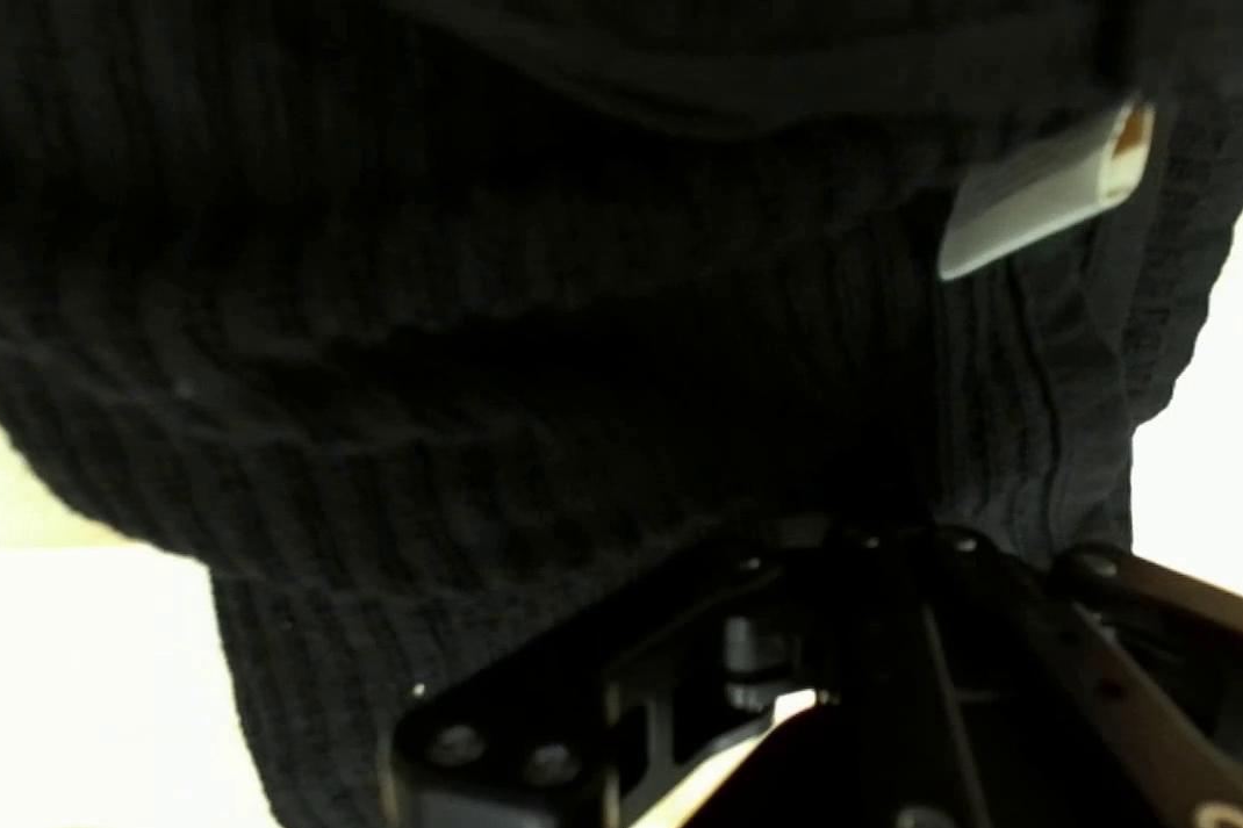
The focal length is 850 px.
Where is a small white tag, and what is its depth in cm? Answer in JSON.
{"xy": [1070, 187], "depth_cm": 12.8}
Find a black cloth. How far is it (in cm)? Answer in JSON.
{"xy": [539, 276], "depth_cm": 11.2}
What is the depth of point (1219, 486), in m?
0.235
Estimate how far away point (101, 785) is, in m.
0.198
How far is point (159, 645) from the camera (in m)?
0.184
